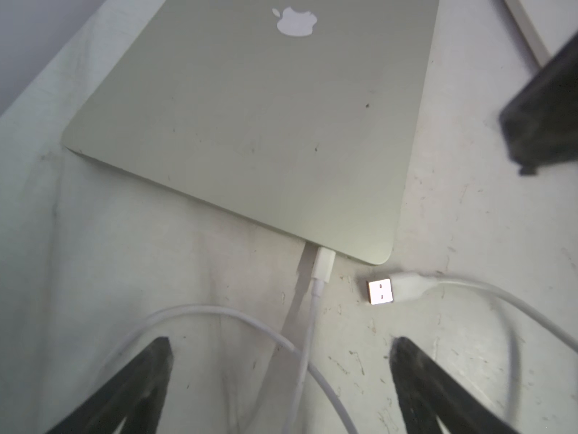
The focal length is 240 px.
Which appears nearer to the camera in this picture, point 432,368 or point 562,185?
point 432,368

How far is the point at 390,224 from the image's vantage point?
0.146 meters

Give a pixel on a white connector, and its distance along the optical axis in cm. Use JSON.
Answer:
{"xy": [325, 263], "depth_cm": 14.0}

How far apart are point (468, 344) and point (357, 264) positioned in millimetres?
71

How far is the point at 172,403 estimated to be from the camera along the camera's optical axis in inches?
4.80

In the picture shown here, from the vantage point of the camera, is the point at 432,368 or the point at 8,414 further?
the point at 8,414

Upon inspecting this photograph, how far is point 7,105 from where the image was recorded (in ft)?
0.611

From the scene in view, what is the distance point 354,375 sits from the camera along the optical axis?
0.128 m

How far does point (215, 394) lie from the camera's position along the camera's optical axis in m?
0.124

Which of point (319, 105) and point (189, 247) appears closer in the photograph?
point (189, 247)

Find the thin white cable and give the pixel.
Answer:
(314, 312)

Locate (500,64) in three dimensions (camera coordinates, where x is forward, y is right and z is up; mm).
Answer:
(205, 178, 120)

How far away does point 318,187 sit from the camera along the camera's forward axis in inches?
5.98

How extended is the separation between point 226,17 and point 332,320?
9.08 inches

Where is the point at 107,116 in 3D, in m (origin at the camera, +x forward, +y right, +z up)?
(0.166, -0.125, 0.065)

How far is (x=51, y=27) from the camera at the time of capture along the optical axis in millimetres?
199

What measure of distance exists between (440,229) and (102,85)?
0.827 feet

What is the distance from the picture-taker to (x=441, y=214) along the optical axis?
0.159m

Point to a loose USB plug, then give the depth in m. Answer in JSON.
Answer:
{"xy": [380, 296], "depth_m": 0.140}

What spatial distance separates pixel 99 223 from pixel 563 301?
284 mm
